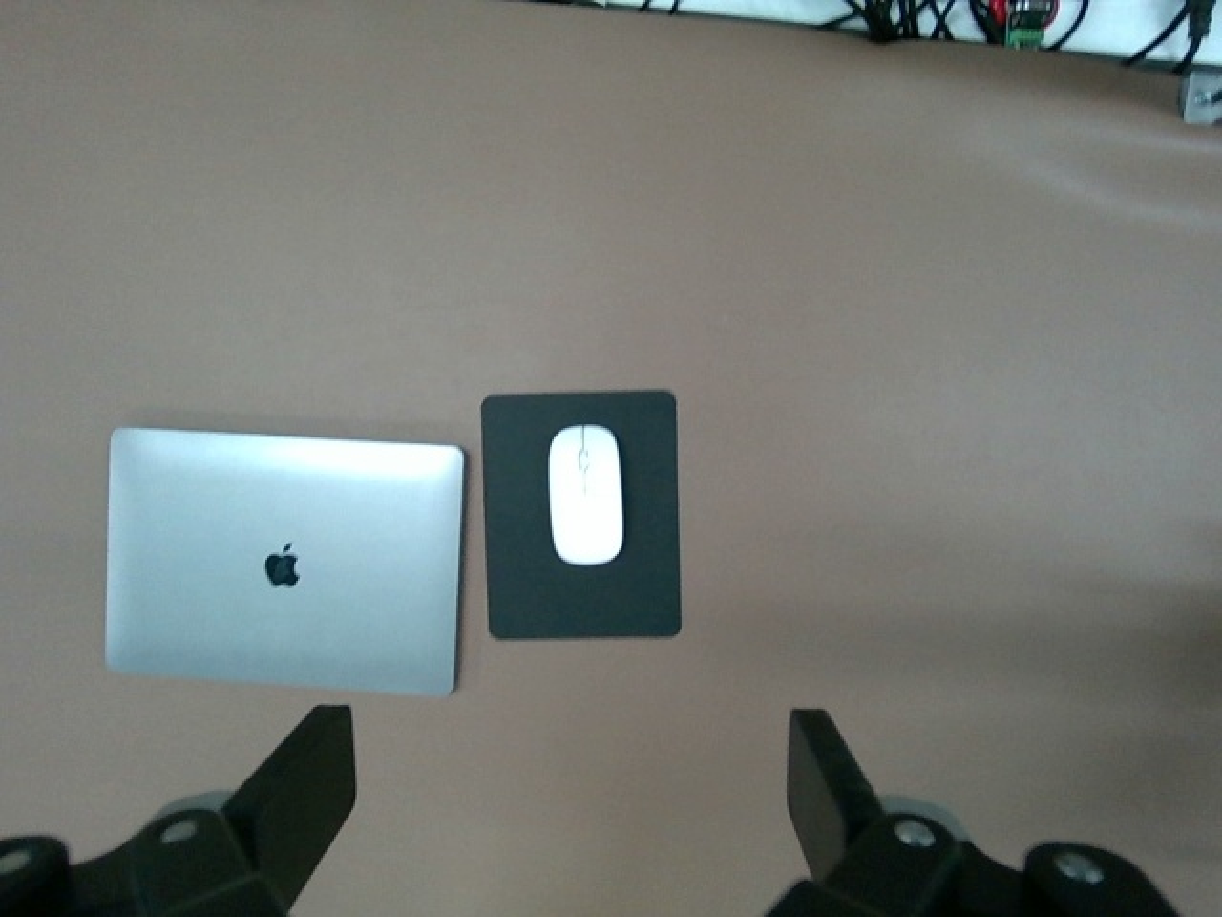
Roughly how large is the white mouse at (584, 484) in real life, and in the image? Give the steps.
Actual size ≈ 11.5 cm
Opposite edges: (582, 425), (588, 564)
Size in pixels = √((588 - 582)² + (564 - 425)²) = 139 px
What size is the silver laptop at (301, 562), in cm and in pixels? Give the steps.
Actual size ≈ 30.7 cm
Opposite edges: (107, 551), (459, 571)
Size in pixels = √((459 - 107)² + (571 - 551)²) = 353 px
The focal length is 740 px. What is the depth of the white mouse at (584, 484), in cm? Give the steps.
Depth = focal length × actual size / size in pixels = 740 × 11.5 / 139 = 61.2 cm
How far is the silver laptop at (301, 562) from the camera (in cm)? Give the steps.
Depth = focal length × actual size / size in pixels = 740 × 30.7 / 353 = 64.4 cm
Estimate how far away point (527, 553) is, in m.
0.627
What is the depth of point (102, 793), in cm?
64.3
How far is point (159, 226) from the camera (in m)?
0.624
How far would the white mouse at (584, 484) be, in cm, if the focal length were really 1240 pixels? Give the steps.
Depth = focal length × actual size / size in pixels = 1240 × 11.5 / 139 = 102.6 cm
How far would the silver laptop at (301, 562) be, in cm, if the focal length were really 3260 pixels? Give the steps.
Depth = focal length × actual size / size in pixels = 3260 × 30.7 / 353 = 283.5 cm
